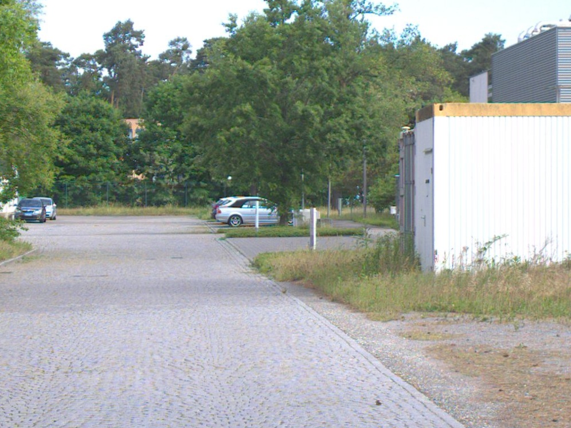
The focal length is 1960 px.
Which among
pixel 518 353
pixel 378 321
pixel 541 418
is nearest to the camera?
pixel 541 418

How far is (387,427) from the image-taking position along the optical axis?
1272 centimetres

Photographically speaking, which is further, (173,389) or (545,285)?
(545,285)

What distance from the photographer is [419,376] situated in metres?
16.4

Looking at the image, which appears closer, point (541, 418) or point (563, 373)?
point (541, 418)

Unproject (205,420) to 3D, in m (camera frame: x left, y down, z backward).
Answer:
(0.53, 1.36, -13.01)

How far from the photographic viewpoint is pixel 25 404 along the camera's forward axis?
1420 centimetres

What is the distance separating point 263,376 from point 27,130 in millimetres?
40017

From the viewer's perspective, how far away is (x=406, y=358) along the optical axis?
18149 mm

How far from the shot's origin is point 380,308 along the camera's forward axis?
2553cm

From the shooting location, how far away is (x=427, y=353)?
1883 centimetres

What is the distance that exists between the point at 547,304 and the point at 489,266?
12.4 ft

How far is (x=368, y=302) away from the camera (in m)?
26.8

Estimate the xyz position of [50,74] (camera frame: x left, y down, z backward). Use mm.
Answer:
(5783, -3411, -48246)

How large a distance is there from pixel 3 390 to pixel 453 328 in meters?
8.04

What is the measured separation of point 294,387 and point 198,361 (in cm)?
259

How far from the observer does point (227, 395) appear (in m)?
14.7

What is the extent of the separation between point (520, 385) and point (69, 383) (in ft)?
11.9

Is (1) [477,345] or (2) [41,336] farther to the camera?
(2) [41,336]

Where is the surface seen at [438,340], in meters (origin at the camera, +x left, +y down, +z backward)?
(-1.58, 1.30, -20.44)

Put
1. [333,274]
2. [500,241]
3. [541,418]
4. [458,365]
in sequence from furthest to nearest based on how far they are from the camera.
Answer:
[333,274], [500,241], [458,365], [541,418]

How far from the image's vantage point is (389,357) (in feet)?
59.3

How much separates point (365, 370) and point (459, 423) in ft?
13.4
